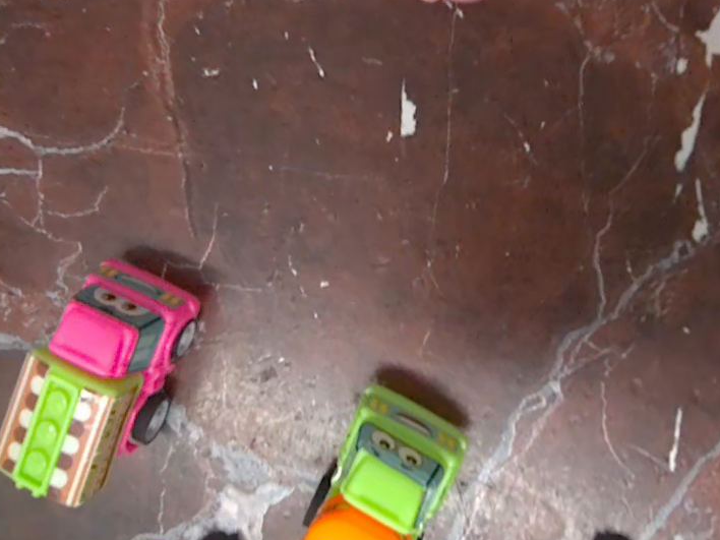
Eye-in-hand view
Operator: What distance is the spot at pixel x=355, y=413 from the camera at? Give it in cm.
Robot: I'd estimate 19.8cm.
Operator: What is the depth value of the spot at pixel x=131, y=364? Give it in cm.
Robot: 18.1cm, roughly.
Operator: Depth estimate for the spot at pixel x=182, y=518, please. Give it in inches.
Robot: Around 8.3in.
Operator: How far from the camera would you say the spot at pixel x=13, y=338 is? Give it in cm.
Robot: 21.6cm, roughly.
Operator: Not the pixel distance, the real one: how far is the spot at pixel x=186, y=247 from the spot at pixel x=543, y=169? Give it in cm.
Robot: roughly 10.2cm
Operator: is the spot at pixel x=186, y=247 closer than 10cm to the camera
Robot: nope
